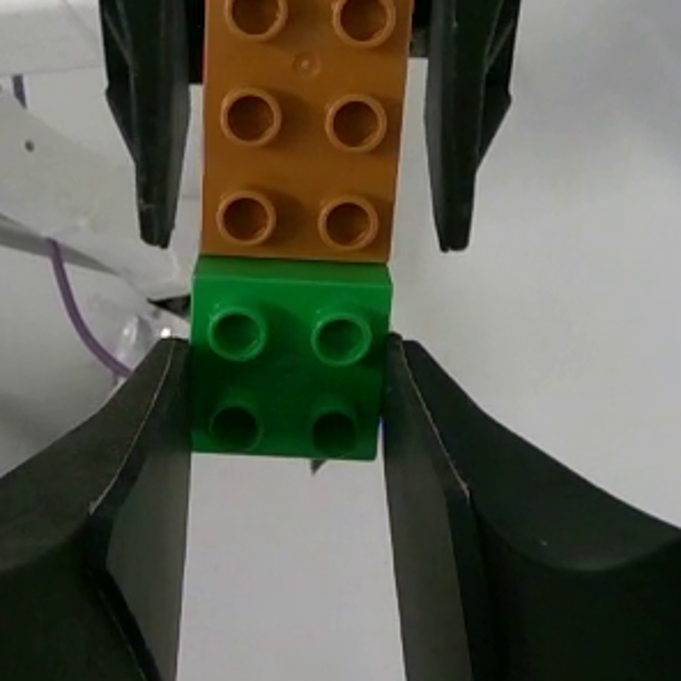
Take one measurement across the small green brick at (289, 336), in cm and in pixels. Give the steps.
Physical span ≈ 3.0 cm
Endpoints: (283, 457), (293, 264)
Span in pixels = √((293 - 283)² + (457 - 264)²) = 193 px
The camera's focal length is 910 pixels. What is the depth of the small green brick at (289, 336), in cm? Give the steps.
Distance from the camera = focal length × physical span / span in pixels = 910 × 3.0 / 193 = 14.1 cm
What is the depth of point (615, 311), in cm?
48.6
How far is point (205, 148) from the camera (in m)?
0.142
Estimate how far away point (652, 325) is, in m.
0.461
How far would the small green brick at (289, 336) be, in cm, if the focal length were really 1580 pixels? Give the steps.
Distance from the camera = focal length × physical span / span in pixels = 1580 × 3.0 / 193 = 24.6 cm
